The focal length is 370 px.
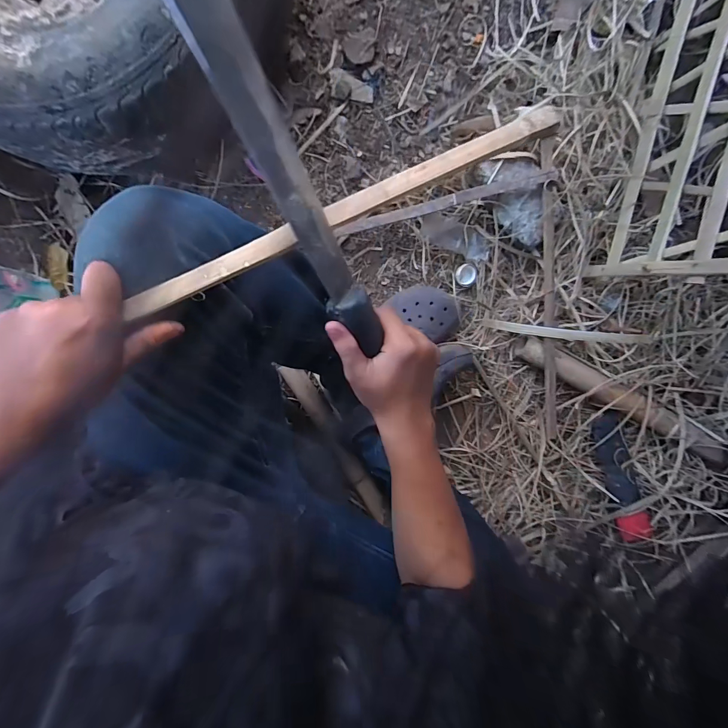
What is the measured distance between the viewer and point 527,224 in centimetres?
61.3

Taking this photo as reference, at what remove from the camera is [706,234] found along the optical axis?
48.5 cm

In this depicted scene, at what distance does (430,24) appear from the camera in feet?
1.983

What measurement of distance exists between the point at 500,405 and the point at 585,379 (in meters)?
0.160

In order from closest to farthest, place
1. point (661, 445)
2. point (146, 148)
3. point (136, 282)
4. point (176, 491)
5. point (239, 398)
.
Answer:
point (136, 282)
point (176, 491)
point (239, 398)
point (146, 148)
point (661, 445)

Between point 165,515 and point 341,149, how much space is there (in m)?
0.596

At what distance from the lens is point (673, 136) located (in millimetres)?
619

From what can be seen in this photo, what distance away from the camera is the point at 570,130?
0.578 metres

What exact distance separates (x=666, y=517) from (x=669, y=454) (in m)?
0.124

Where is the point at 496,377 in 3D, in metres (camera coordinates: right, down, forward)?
(0.258, 0.027, 0.712)

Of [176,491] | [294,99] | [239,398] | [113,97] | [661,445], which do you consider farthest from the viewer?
[661,445]

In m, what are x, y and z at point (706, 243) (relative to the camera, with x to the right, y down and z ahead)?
(0.455, -0.160, 0.481)

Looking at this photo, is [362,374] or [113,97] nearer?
[362,374]

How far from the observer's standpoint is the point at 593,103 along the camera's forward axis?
602mm

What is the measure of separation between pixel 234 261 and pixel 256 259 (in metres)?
0.016

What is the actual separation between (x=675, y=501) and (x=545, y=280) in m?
0.539

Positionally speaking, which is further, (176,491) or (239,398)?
(239,398)

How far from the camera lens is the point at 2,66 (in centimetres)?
41.0

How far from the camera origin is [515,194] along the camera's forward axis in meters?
0.594

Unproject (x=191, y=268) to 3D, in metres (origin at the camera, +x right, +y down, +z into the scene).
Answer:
(-0.132, -0.073, 0.286)

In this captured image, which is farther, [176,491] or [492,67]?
[492,67]

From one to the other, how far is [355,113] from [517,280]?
0.404 m

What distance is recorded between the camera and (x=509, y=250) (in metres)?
0.663
